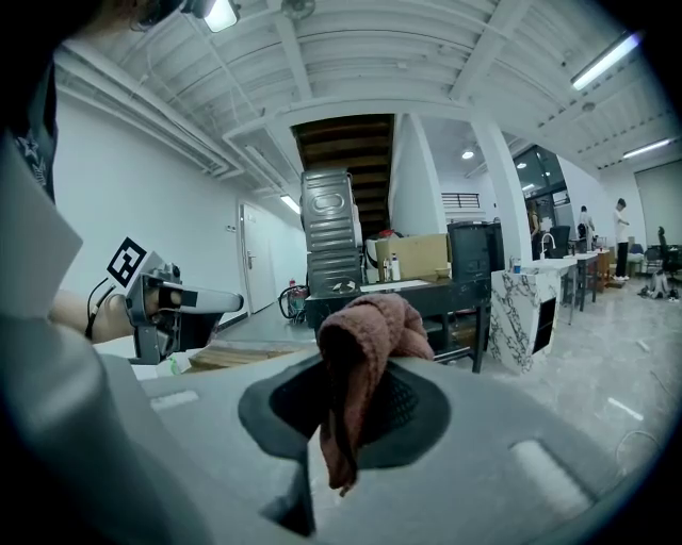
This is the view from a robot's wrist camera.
What is the distance between the camera and the surface at 239,260? Use metres. No need to be exact. Use a full sentence.
The camera sees the surface at 239,260 at a depth of 2.5 meters.
Of the surface at 282,182 and the surface at 206,220, which one is farther from the camera? Use a full sentence.
In this photo, of the surface at 206,220 and the surface at 282,182, the more distant one is the surface at 282,182.
Tell me which of the surface at 355,130 and the surface at 385,218 is more distant from the lens. Use a full sentence.
Comparing the surface at 355,130 with the surface at 385,218, the object at greater depth is the surface at 385,218.
